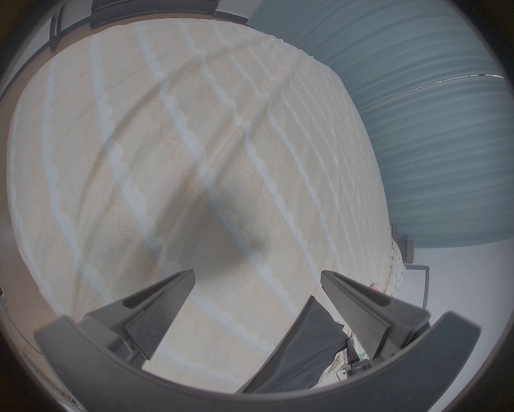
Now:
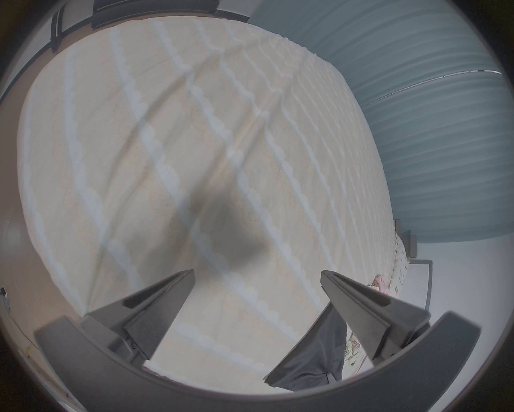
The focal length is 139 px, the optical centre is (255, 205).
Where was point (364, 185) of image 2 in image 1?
[359, 194]
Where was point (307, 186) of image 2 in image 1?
[294, 202]
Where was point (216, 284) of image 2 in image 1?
[189, 308]
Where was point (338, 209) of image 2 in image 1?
[329, 223]
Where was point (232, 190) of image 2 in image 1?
[204, 212]
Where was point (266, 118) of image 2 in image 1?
[248, 128]
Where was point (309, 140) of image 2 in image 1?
[298, 150]
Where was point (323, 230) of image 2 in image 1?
[311, 247]
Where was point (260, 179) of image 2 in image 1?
[237, 199]
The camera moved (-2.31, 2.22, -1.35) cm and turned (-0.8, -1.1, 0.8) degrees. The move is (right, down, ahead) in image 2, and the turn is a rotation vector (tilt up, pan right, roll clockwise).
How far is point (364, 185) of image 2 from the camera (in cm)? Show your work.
Match in image 1: (359, 194)
Lens distortion: too large to triangulate
Depth by eye ≈ 41.1 cm
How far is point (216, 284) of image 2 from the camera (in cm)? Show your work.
Match in image 1: (189, 308)
Lens distortion: too large to triangulate
Depth by eye ≈ 12.7 cm
